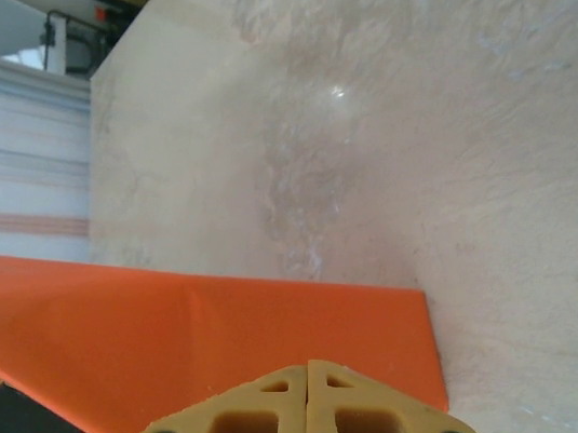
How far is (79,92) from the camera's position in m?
0.79

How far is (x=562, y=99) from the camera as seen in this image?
0.20m

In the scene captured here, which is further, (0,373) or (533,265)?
(533,265)

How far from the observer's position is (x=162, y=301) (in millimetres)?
141

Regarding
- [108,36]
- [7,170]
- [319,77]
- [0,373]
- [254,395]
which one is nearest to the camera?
[254,395]

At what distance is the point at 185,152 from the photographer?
485mm

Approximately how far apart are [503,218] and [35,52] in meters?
3.15

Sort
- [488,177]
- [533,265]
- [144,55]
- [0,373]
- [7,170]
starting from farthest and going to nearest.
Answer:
[7,170] → [144,55] → [488,177] → [533,265] → [0,373]

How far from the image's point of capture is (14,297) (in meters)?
0.12

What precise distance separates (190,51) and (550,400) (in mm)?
472

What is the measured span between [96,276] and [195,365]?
43 mm

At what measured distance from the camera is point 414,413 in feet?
0.22

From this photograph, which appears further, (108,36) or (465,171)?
(108,36)

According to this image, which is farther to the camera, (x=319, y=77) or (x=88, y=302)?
(x=319, y=77)

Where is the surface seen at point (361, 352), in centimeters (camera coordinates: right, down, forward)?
(3.3, 6.3, 19.2)

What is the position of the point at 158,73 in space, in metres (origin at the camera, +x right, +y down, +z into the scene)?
(-0.168, -0.183, 0.560)

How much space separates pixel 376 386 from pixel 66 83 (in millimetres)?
852

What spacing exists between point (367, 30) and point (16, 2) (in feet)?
10.14

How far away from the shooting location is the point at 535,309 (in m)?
0.20

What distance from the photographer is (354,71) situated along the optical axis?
0.982 ft

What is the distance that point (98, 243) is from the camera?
2.262 ft

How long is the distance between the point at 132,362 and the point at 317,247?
0.649 feet

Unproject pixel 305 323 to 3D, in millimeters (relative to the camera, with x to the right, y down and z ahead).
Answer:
(7, 45, 177)
